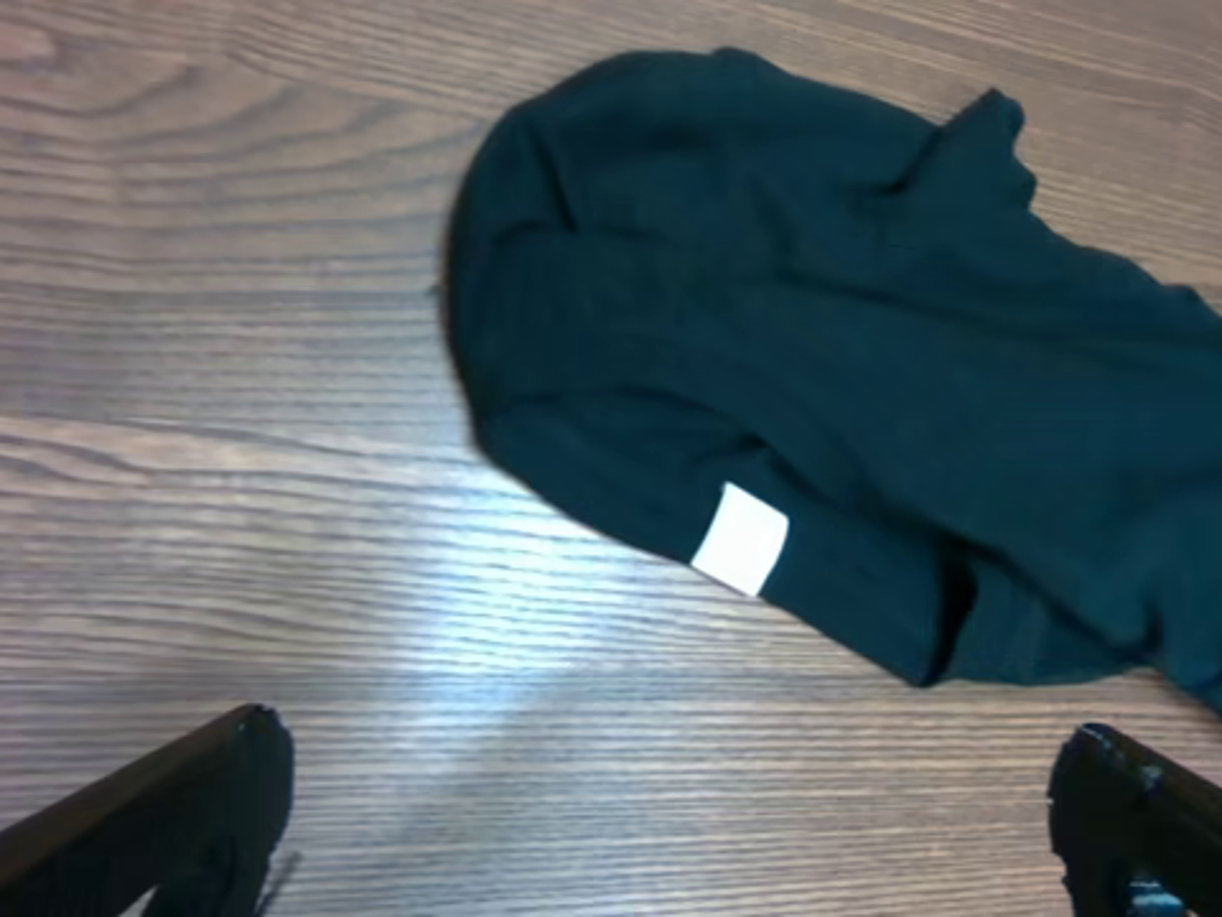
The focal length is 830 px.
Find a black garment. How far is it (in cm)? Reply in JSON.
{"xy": [1101, 482], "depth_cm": 34.9}
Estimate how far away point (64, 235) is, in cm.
24.5
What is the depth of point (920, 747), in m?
0.306
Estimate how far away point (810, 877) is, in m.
0.284
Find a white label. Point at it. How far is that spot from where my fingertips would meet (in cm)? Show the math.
Where the fingertips would meet: pixel (669, 753), depth ≈ 9.5 cm
White label: pixel (744, 538), depth ≈ 29.8 cm
Forward = object depth - fingertip depth = 29.8 - 9.5 = 20.3 cm
Right of the fingertips ≈ 2.5 cm
Down from the fingertips ≈ -0.6 cm
Total distance = sqrt(forward^2 + right^2 + down^2) = sqrt(20.3^2 + 2.5^2 + (-0.6)^2) = 20.5 cm
